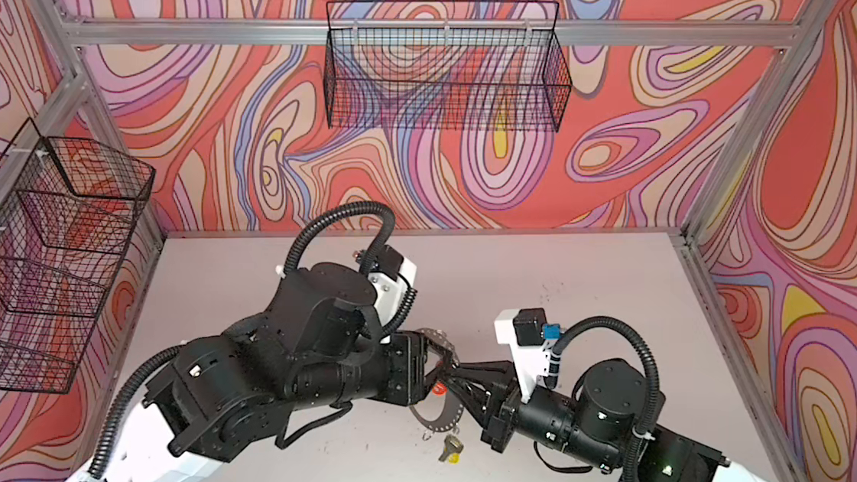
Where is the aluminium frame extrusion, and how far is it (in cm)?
(79, 21), 89.4 cm
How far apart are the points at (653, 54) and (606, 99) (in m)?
0.10
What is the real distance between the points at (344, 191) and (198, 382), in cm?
85.6
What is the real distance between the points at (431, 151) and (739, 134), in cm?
59.9
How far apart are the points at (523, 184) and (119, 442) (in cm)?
97.9
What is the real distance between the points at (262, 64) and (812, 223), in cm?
96.7
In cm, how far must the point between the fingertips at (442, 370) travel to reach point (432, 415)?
6.3
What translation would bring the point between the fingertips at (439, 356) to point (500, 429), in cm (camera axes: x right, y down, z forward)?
6.0, 7.0, -3.6
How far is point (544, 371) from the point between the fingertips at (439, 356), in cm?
11.1
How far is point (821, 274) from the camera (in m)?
0.90
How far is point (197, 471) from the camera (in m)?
0.40
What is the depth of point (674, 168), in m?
1.17
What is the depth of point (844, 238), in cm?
85.5
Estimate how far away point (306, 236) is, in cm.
41.0
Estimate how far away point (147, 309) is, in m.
1.11
